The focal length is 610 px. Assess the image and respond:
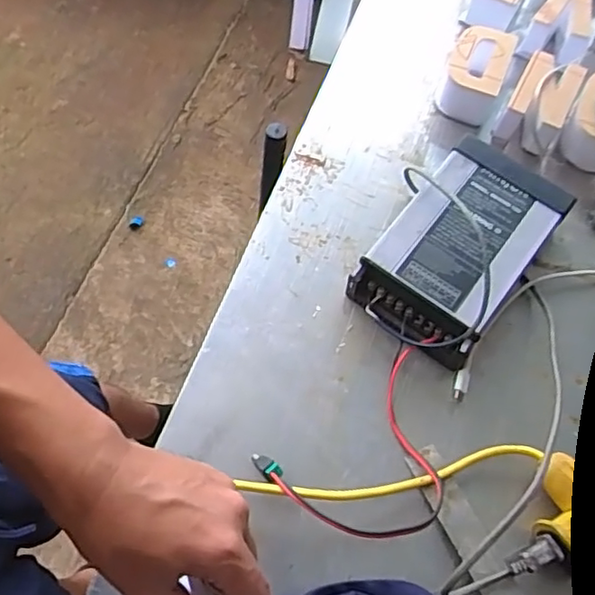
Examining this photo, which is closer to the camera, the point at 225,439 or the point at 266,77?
the point at 225,439

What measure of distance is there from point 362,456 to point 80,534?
230 mm

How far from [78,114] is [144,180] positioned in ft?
1.015

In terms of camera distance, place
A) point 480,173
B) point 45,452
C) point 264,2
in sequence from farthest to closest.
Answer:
point 264,2
point 480,173
point 45,452

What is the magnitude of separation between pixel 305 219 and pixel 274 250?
42mm

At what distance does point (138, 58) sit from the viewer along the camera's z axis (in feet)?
5.534

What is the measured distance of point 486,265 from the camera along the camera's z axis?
49.7 centimetres

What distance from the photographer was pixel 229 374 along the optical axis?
0.502m

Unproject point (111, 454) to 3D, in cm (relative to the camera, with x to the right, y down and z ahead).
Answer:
(-9.9, 8.4, 32.5)

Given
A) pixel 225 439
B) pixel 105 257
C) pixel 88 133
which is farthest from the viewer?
pixel 88 133

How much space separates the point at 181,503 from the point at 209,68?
1.607 meters

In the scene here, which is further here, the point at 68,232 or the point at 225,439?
the point at 68,232

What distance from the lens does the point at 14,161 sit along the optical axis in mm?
1555

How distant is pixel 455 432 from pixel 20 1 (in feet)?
6.368

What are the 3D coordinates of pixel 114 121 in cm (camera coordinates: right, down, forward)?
(-47.7, -46.0, 160.0)

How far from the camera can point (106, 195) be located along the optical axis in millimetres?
1510

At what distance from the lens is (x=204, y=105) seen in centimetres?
166.0

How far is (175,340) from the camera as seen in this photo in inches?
53.08

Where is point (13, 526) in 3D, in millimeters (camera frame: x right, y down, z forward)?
(-216, 174, 465)

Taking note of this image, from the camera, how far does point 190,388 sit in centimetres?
49.2

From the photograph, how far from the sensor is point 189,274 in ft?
4.580

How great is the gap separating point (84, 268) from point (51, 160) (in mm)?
351

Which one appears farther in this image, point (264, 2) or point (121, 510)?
point (264, 2)
